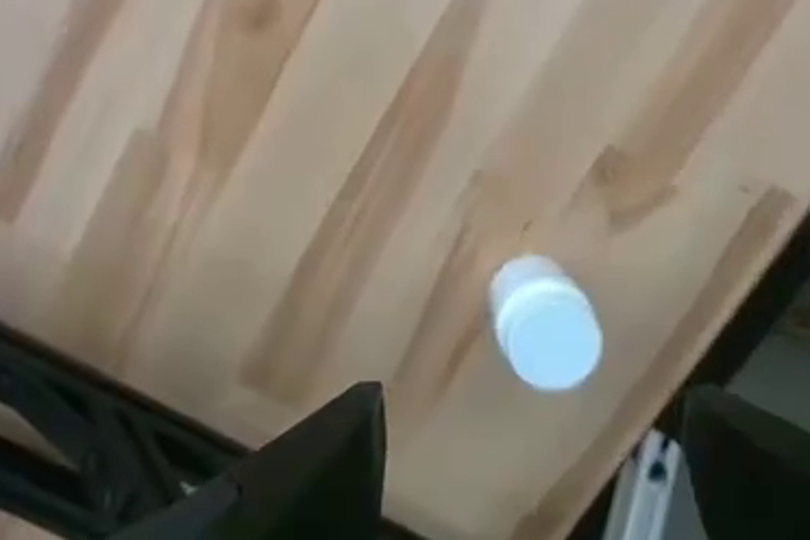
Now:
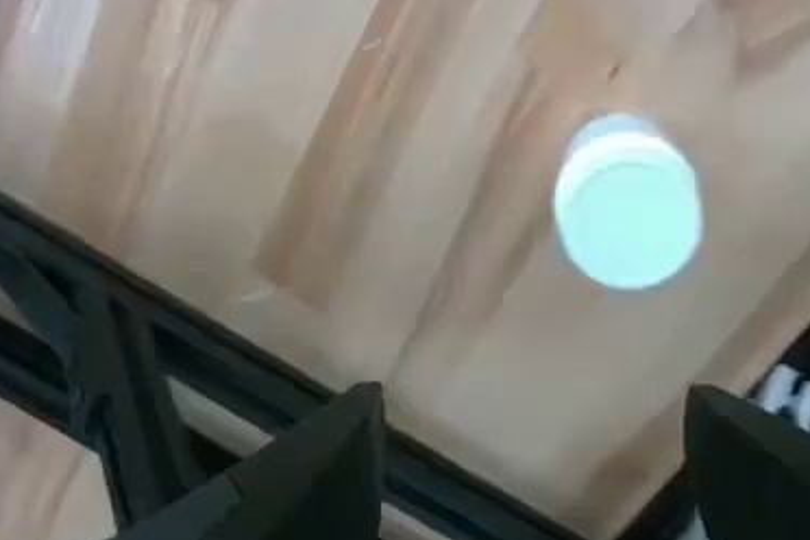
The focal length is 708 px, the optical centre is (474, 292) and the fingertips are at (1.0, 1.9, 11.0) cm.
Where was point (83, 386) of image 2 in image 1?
[114, 487]
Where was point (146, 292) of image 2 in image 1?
[144, 405]
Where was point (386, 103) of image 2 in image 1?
[352, 249]
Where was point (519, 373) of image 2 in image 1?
[456, 452]
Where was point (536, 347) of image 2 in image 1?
[470, 431]
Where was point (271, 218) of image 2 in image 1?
[254, 337]
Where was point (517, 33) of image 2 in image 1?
[454, 199]
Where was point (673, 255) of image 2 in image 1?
[584, 364]
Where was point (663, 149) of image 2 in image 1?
[566, 281]
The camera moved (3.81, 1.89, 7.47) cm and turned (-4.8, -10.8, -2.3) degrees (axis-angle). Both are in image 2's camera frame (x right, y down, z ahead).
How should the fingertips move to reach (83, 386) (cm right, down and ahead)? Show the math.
Match in image 1: (114, 487)
Lens distortion: small
Without the rotation = (114, 487) rotated by (4.8, 10.8, 2.3) degrees = (268, 402)
Disparity in x = 268 − 83 = 185 px
Pixels from centre = 268 − 474 = -206 px
Depth = (focal length × move right − pixels from centre × move ahead) ÷ disparity = (708 × 3.81 − (-206) × 7.47) ÷ 185 = (2697.48 − (-1538.82)) ÷ 185 = 4236.3 ÷ 185 = 22.9 cm
Right of the camera ≈ -12.8 cm
Down from the camera ≈ 3.1 cm
From the fingertips = (right, down, depth) − fingertips = (-12.8, 3.1, 22.9) − (1.0, 1.9, 11.0) = (-13.8, 1.2, 11.9) cm
Would the fingertips close on that exact spot? no
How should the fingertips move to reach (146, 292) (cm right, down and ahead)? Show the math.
Match in image 1: (144, 405)
Lens distortion: small
Without the rotation = (144, 405) rotated by (4.8, 10.8, 2.3) degrees = (294, 330)
Disparity in x = 294 − 146 = 148 px
Pixels from centre = 294 − 474 = -180 px
Depth = (focal length × move right − pixels from centre × move ahead) ÷ disparity = (708 × 3.81 − (-180) × 7.47) ÷ 148 = (2697.48 − (-1344.6)) ÷ 148 = 4042.08 ÷ 148 = 27.3 cm
Right of the camera = (x − centre x) × depth ÷ focal length = (146 − 474) × 27.3 ÷ 708 = -12.6 cm
Down from the camera = (y − centre y) × depth ÷ focal length = (292 − 292) × 27.3 ÷ 708 = 0.0 cm
From the fingertips = (right, down, depth) − fingertips = (-12.6, 0.0, 27.3) − (1.0, 1.9, 11.0) = (-13.6, -1.9, 16.3) cm
Would the fingertips close on that exact spot? no
